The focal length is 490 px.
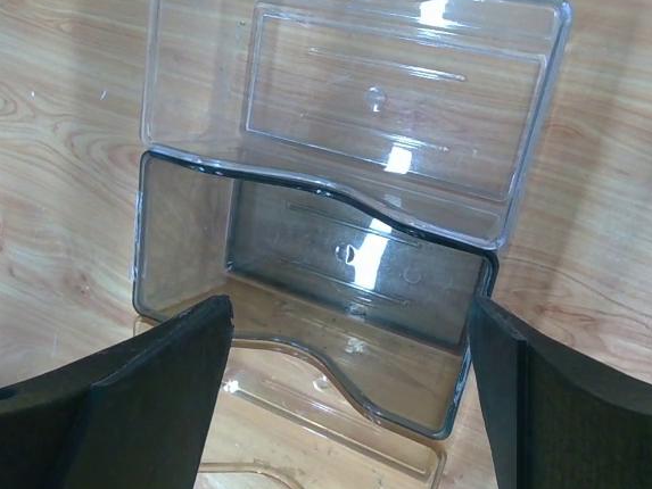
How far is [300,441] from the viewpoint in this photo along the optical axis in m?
0.304

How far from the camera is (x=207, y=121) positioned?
11.15 inches

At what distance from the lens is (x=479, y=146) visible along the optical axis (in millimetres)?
219

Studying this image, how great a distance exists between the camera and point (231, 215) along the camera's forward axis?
290 millimetres

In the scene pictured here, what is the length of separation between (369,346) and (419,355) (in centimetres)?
2.8

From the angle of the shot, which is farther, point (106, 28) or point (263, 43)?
point (106, 28)

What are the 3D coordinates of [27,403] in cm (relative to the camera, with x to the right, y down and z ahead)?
(-4.1, 2.2, 7.2)

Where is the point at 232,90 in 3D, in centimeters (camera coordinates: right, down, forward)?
(-5.0, -8.4, 27.1)

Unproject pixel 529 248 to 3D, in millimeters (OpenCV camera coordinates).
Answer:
(94, 2, 219)

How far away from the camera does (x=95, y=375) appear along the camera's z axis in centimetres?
8.8

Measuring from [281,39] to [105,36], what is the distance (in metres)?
0.123

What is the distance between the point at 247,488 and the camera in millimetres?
334

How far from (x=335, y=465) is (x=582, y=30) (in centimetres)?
26.5

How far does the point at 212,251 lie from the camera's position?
286 millimetres

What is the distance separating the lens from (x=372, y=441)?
0.281 metres

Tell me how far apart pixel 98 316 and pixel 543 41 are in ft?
1.086

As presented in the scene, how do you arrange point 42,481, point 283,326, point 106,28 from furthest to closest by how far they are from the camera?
point 106,28, point 283,326, point 42,481

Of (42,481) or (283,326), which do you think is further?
(283,326)

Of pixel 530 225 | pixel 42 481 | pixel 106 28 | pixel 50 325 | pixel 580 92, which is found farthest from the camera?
pixel 50 325

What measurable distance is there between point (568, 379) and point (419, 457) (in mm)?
213

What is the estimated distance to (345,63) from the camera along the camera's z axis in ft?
0.784

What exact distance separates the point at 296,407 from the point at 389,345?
79 millimetres

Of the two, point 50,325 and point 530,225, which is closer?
point 530,225
